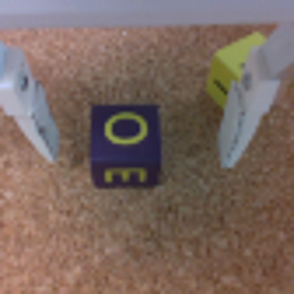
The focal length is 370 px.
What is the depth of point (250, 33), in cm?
27.0
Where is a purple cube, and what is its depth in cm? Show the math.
Position in the image: (127, 145)
Edge pixels: (126, 106), (126, 187)
Apparent span = 187 − 106 = 81 px
True span ≈ 4.2 cm
Distance = focal length × true span ÷ apparent span = 370 × 4.2 ÷ 81 = 19.2 cm
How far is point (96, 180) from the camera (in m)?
0.192
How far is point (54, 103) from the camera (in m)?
0.230
